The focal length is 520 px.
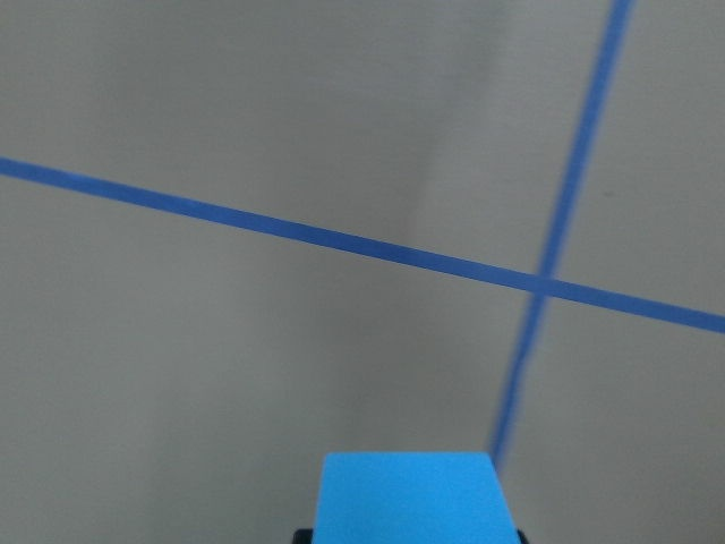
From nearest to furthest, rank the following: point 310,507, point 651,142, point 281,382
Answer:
point 651,142, point 281,382, point 310,507

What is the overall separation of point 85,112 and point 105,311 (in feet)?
0.374

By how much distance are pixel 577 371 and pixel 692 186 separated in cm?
11.7

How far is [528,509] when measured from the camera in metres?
0.329

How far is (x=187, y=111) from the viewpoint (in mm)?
281

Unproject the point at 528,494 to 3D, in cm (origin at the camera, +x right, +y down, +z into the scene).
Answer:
(10.3, 14.0, 32.6)

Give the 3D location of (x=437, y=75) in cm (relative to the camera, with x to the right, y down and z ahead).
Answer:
(3.8, -10.0, 26.8)

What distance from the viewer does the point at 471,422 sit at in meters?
0.316

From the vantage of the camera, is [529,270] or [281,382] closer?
[529,270]

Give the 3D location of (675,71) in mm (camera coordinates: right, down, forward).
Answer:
(156, -99, 259)

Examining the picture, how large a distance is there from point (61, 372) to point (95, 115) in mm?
159

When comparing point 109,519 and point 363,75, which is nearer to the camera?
point 363,75

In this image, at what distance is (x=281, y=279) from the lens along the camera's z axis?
30.2cm

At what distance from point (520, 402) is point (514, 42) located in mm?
200

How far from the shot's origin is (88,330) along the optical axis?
1.040 ft

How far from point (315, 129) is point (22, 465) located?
0.294m

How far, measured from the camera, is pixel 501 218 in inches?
11.18

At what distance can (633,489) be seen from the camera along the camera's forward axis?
32.0 cm

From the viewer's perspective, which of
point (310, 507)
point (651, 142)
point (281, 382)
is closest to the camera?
point (651, 142)

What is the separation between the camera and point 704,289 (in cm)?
28.6

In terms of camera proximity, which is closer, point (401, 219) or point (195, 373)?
point (401, 219)

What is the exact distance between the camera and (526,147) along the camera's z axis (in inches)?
10.77

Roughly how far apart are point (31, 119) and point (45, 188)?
0.125ft
